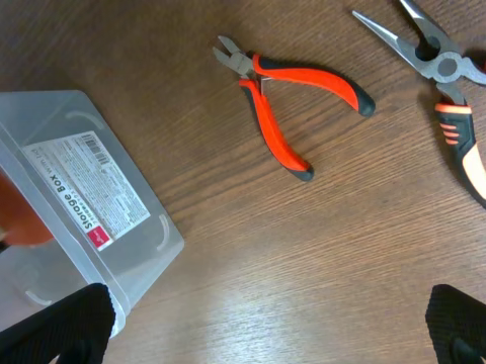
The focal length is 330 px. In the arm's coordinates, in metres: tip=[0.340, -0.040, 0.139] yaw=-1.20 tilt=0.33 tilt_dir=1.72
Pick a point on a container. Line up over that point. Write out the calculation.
Container: at (20, 124)
Where the gripper would land: (339, 159)
Offset right in the image: about -0.195 m
Offset up in the image: about 0.025 m
Image right, in the arm's axes = (cos(yaw), sin(yaw)) = (cos(-1.20), sin(-1.20)) = (0.362, -0.932)
Image up, in the arm's axes = (-sin(yaw), cos(yaw)) = (0.932, 0.362)
Move = offset right * image right + offset up * image up = -0.195 * (0.362, -0.932) + 0.025 * (0.932, 0.362) = (-0.047, 0.191) m
Target = tip + move = (0.340, -0.040) + (-0.047, 0.191) = (0.293, 0.151) m
Length of the move = sqrt((-0.047)^2 + 0.191^2) = 0.197 m
Lined up before moving (within 0.02 m)? 0.197 >= 0.02, so no
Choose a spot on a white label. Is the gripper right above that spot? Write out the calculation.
White label: at (74, 163)
Where the gripper would land: (339, 159)
Offset right in the image: about -0.178 m
Offset up in the image: about -0.005 m
Image right, in the arm's axes = (cos(yaw), sin(yaw)) = (cos(-1.20), sin(-1.20)) = (0.362, -0.932)
Image up, in the arm's axes = (-sin(yaw), cos(yaw)) = (0.932, 0.362)
Move = offset right * image right + offset up * image up = -0.178 * (0.362, -0.932) + (-0.005) * (0.932, 0.362) = (-0.069, 0.164) m
Target = tip + move = (0.340, -0.040) + (-0.069, 0.164) = (0.271, 0.124) m
Length of the move = sqrt((-0.069)^2 + 0.164^2) = 0.178 m
Lined up (within 0.02 m)? 0.178 >= 0.02, so no
